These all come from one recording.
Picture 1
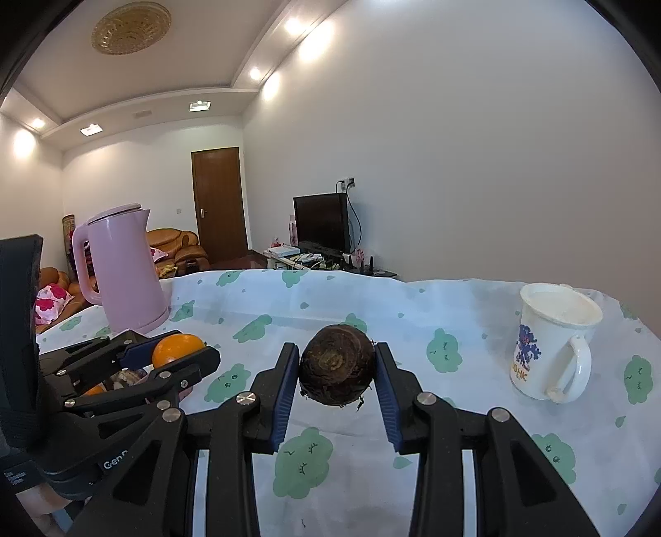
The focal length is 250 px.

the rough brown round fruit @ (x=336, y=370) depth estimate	0.104m
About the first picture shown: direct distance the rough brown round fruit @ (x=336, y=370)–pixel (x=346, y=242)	1.739m
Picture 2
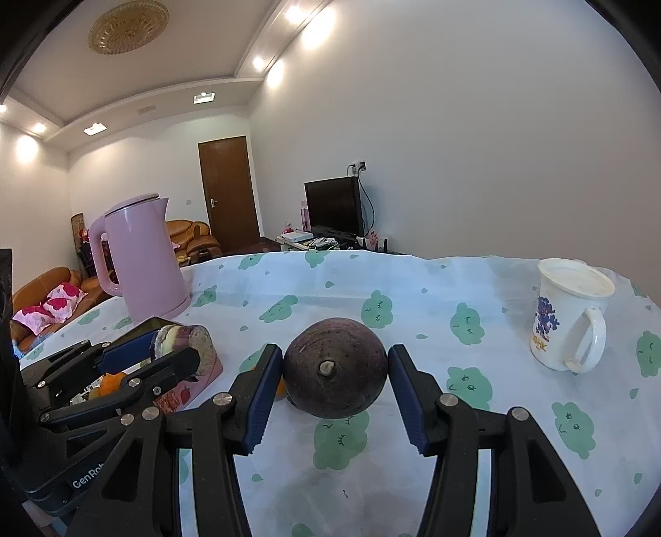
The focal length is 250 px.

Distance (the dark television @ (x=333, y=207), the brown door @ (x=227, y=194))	2.828m
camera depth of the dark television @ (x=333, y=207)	1.984m
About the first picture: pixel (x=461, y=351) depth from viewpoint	0.275m
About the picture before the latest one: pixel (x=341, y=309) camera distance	0.356m
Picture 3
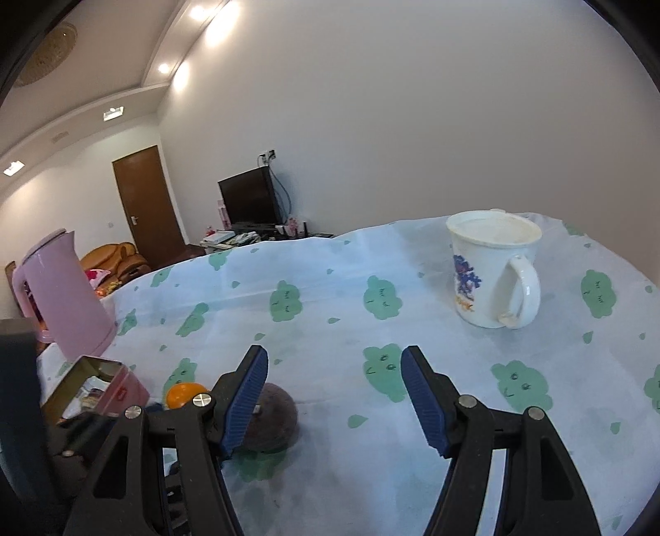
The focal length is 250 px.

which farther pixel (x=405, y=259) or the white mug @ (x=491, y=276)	pixel (x=405, y=259)
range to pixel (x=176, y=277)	0.370m
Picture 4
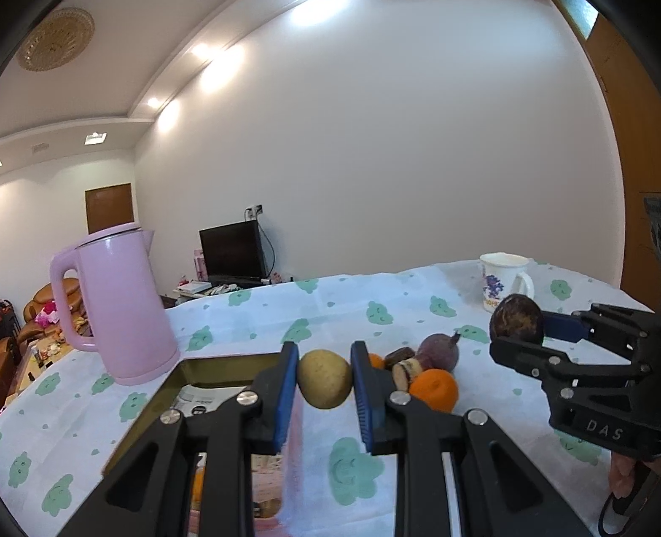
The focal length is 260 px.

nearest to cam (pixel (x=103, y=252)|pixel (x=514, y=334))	pixel (x=514, y=334)
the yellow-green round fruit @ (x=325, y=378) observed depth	0.098m
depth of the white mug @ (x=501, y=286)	0.370m
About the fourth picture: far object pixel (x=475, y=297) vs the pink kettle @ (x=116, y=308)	pixel (x=475, y=297)
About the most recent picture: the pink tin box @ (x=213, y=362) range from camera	0.271m
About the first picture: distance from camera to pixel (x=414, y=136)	1.227m
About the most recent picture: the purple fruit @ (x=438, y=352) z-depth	0.249m
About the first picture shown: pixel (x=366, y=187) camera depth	1.673m
